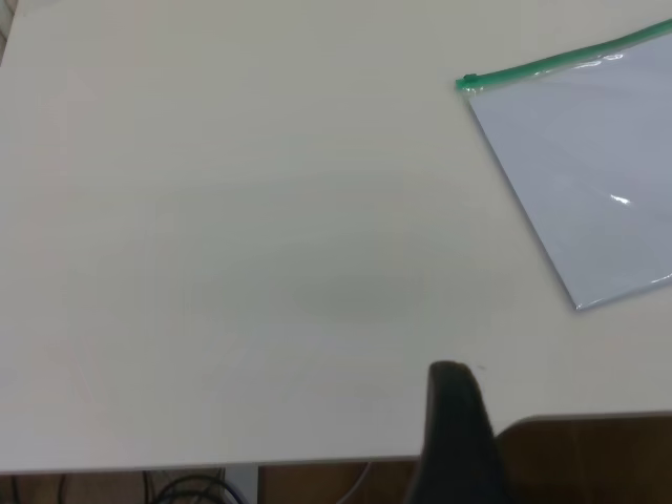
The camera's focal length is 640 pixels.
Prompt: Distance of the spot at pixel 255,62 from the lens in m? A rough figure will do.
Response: about 0.61 meters

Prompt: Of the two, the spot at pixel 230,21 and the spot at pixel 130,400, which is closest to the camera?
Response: the spot at pixel 130,400

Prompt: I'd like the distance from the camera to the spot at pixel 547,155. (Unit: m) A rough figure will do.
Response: about 0.55 meters

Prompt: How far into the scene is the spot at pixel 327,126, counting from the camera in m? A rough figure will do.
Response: about 0.57 meters

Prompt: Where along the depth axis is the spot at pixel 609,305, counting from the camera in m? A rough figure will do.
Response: about 0.49 meters

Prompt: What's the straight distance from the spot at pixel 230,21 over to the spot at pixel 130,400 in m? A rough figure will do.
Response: about 0.37 meters

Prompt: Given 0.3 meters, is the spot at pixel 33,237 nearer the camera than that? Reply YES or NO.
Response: NO

